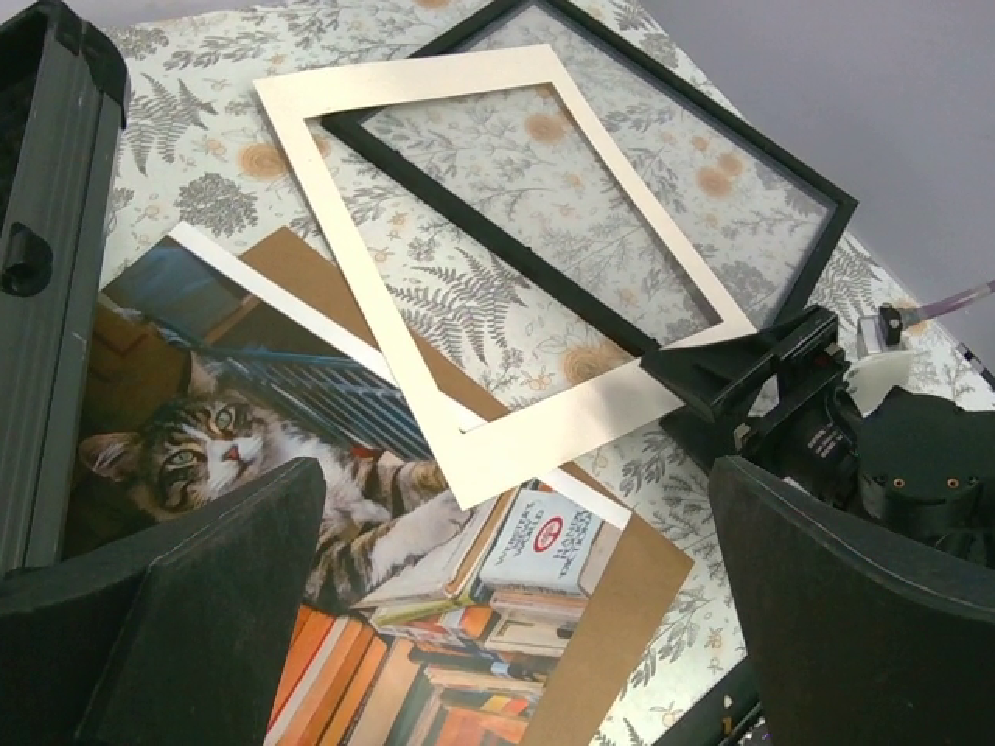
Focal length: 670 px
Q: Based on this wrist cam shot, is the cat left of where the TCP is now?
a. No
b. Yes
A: b
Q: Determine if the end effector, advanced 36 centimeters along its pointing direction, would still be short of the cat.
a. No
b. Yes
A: a
